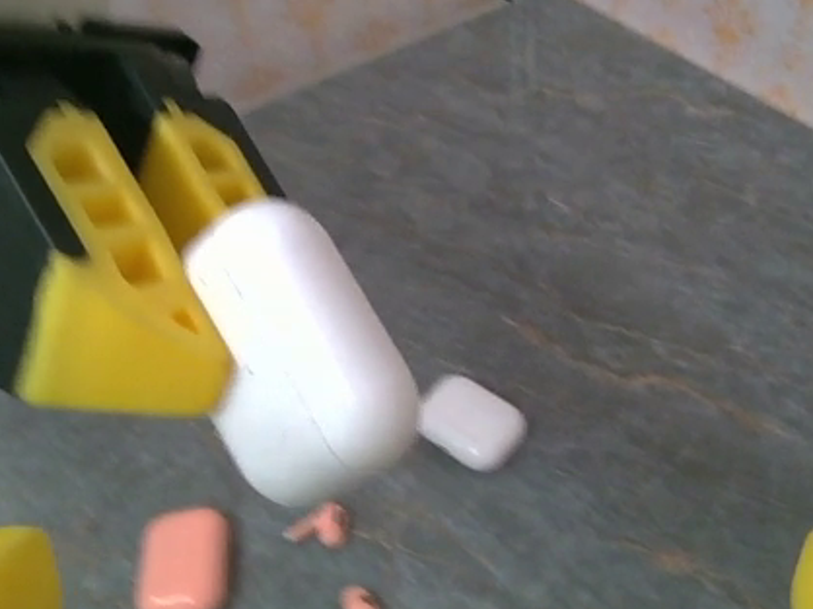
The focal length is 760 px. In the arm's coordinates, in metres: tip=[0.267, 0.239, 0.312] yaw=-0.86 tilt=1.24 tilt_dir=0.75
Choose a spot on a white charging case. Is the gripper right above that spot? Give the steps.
White charging case: pixel (319, 411)
Where the gripper would land: below the image
Gap right in the image ≈ -0.021 m
Gap up in the image ≈ 0.041 m
Image right, in the arm's axes = (cos(yaw), sin(yaw)) = (cos(-0.86), sin(-0.86)) = (0.652, -0.758)
Image up, in the arm's axes = (-sin(yaw), cos(yaw)) = (0.758, 0.652)
Move = gap right * image right + gap up * image up = -0.021 * (0.652, -0.758) + 0.041 * (0.758, 0.652) = (0.017, 0.043) m
Target = tip + move = (0.267, 0.239) + (0.017, 0.043) = (0.284, 0.282) m
Distance to move = sqrt(0.017^2 + 0.043^2) = 0.046 m
Lined up (within 0.02 m)? 0.046 >= 0.02, so no
